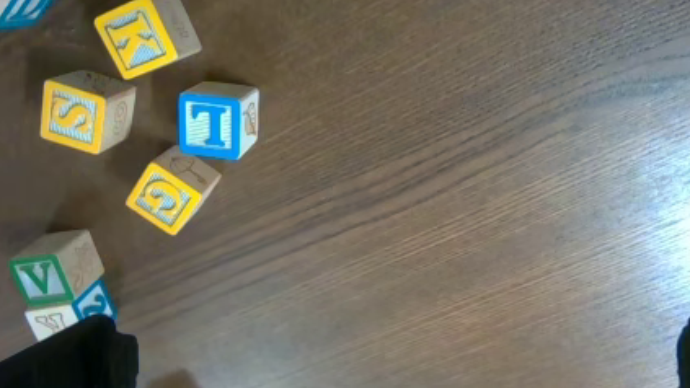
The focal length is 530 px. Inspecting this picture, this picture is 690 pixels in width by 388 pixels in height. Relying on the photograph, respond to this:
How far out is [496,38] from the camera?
25.3 centimetres

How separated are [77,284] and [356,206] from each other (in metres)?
0.16

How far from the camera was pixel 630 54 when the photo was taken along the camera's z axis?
247mm

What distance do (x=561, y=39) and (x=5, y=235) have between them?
337 millimetres

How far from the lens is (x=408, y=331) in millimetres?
327

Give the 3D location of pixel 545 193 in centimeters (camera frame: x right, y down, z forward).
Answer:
(10.9, 0.0, 28.1)

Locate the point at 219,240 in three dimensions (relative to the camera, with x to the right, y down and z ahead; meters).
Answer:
(-0.072, 0.027, 0.317)

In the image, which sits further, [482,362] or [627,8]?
[482,362]

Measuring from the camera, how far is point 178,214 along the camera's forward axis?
27.9 centimetres

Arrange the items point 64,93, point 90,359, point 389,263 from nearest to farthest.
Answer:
point 90,359 < point 64,93 < point 389,263

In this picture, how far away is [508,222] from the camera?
0.29 m

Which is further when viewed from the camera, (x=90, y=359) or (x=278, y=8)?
(x=278, y=8)

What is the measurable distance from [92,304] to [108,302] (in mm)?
15

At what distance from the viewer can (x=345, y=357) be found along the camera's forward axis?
13.39 inches

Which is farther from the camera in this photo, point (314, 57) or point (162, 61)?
point (314, 57)

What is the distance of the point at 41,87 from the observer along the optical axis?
0.962 feet

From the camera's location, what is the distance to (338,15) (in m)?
0.26

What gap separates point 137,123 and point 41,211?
0.286ft

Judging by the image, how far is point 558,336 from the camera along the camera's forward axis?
0.32 meters

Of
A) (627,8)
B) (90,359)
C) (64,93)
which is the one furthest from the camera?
(64,93)

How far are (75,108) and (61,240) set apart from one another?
0.09 meters

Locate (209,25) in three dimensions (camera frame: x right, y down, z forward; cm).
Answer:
(-6.8, -8.6, 26.8)

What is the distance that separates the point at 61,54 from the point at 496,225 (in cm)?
25.2
